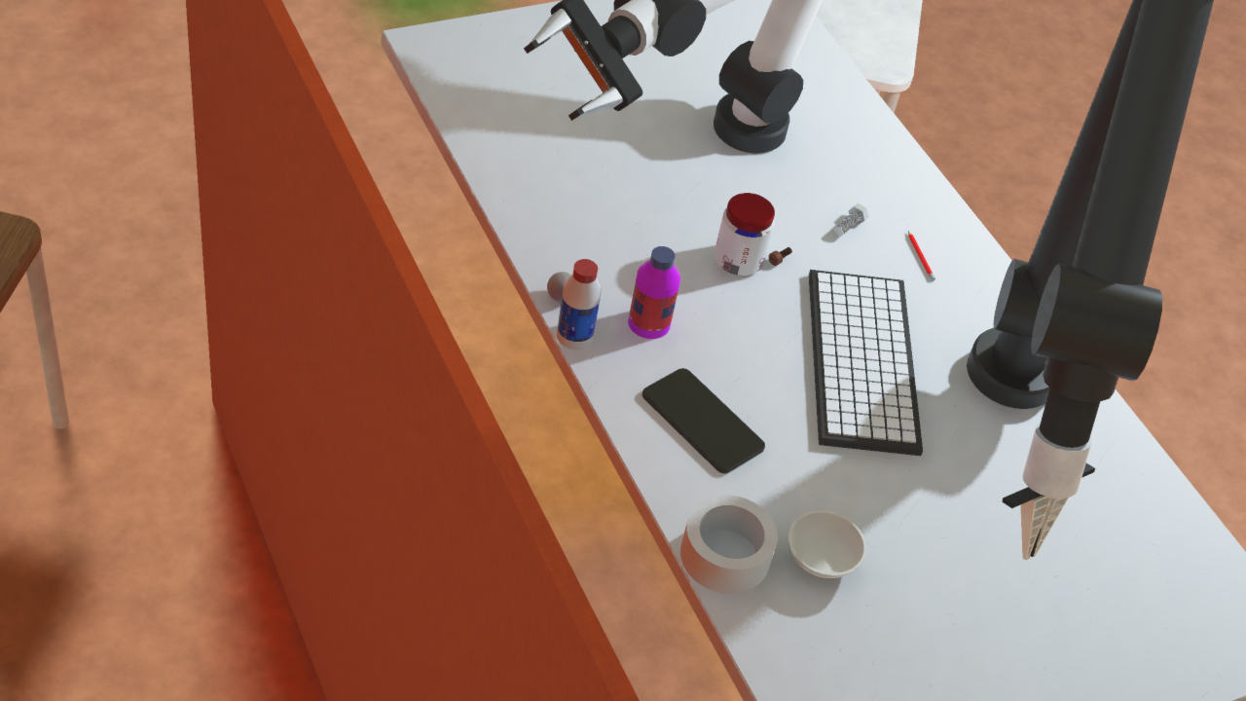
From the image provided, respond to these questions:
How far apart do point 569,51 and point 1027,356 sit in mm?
862

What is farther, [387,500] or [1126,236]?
[387,500]

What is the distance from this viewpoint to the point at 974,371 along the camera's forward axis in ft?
7.39

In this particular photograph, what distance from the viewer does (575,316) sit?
7.130ft

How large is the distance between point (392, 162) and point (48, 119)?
694mm

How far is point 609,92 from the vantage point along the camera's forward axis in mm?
2165

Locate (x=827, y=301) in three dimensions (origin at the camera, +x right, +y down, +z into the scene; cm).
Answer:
(27.3, -6.5, 231.2)

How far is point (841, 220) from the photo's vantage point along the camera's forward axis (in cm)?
245.0

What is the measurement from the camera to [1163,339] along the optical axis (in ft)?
11.45

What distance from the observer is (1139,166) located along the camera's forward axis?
5.621 ft

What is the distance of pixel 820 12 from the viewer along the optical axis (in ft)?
10.84

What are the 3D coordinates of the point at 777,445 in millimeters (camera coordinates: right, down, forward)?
(191, 118, 2153)

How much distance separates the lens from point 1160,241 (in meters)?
3.69

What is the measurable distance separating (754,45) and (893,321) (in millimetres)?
453

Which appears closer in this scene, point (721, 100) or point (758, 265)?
point (758, 265)

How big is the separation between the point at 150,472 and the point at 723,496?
4.261ft

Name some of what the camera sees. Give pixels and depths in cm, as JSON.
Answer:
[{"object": "bottle", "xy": [579, 306], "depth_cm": 215.9}]

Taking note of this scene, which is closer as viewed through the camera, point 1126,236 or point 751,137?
point 1126,236
